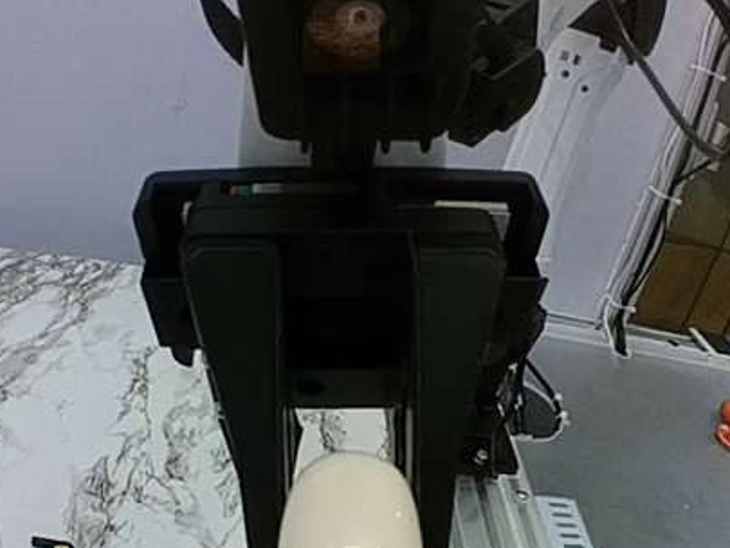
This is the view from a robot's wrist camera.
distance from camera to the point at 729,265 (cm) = 262.4
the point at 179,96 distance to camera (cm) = 63.0
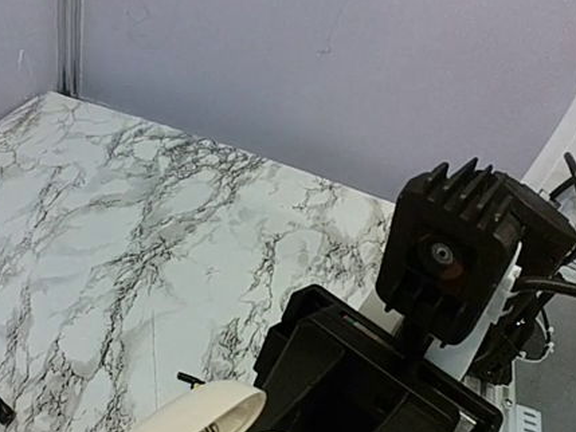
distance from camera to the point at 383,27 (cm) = 58.3
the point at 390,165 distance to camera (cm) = 70.3
